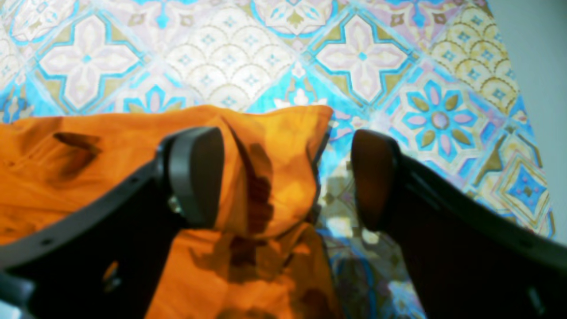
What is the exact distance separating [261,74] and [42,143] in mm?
173

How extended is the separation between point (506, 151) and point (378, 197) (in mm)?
212

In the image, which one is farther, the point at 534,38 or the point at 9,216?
the point at 534,38

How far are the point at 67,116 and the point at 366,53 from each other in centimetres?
26.8

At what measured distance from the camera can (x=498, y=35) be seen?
249 mm

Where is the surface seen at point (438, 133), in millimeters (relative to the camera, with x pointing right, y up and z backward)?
(140, 25, -217)

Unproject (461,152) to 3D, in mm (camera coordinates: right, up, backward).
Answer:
(158, 8, -213)

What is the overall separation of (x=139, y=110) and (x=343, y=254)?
206mm

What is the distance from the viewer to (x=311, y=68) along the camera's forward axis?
0.23 m

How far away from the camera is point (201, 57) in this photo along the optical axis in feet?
0.73

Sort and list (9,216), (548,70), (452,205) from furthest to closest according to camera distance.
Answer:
(548,70), (9,216), (452,205)

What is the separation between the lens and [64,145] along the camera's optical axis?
0.17 metres

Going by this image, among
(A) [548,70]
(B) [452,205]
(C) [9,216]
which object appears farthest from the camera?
(A) [548,70]

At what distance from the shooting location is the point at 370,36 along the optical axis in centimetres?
24.1

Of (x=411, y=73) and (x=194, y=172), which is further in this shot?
(x=411, y=73)

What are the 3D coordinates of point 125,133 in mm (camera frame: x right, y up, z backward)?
(-126, 22, -193)

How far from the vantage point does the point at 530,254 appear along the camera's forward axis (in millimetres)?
46

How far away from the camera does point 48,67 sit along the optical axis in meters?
0.21

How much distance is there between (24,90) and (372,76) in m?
0.31

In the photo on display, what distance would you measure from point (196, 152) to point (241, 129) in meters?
0.11

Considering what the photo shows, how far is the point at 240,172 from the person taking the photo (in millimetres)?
168

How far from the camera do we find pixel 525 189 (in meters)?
0.21

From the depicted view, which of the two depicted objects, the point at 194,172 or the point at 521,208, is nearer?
the point at 194,172
